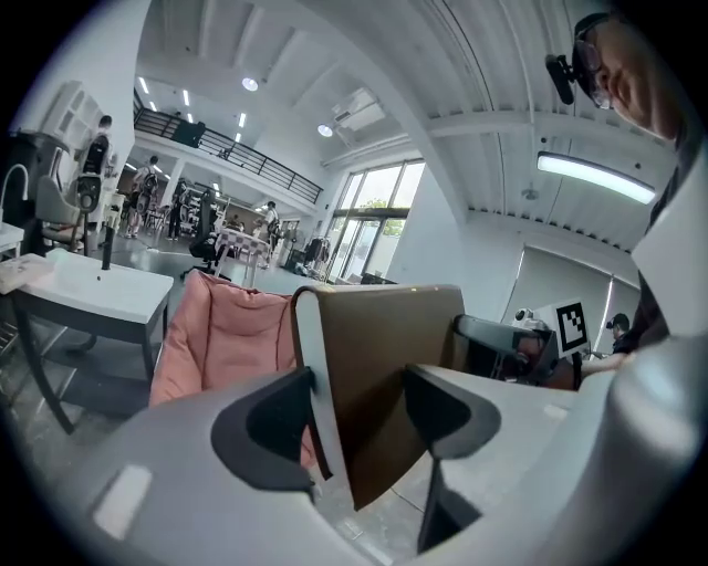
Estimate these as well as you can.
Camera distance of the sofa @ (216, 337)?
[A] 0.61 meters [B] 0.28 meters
[A]
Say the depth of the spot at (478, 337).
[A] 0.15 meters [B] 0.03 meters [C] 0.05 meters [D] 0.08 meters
[A]
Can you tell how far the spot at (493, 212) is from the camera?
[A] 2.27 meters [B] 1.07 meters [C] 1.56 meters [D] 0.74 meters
[A]
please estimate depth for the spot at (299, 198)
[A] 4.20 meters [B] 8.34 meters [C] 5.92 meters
[C]
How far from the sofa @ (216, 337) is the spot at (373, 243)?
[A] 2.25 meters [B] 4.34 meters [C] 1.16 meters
[B]
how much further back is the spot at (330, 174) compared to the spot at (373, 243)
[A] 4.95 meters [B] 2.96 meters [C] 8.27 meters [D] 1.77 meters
[D]
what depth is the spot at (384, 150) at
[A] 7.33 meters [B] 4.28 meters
[B]
